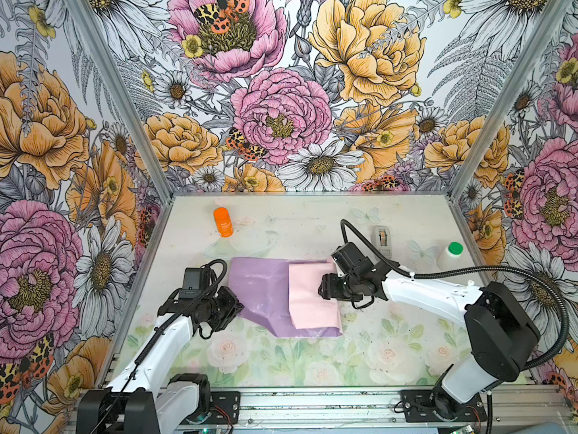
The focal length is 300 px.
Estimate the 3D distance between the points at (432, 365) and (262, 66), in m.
0.983
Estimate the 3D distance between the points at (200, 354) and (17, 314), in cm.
41.4
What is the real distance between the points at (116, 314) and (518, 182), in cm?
131.0
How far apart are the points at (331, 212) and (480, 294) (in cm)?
73.9
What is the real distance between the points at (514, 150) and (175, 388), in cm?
113.8
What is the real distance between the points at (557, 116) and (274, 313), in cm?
94.1
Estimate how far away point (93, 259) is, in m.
0.831
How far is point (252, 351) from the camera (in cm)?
84.0
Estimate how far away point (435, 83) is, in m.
0.944
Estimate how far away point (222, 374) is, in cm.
80.6
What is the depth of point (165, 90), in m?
0.957
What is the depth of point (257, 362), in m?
0.825
